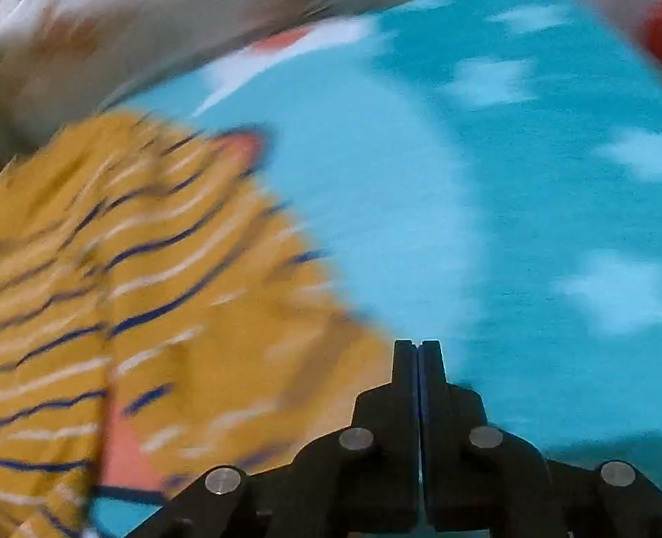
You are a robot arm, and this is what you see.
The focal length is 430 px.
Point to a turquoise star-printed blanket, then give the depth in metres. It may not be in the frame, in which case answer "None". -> (589, 192), 0.19 m
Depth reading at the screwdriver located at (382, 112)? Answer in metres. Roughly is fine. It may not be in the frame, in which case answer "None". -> None
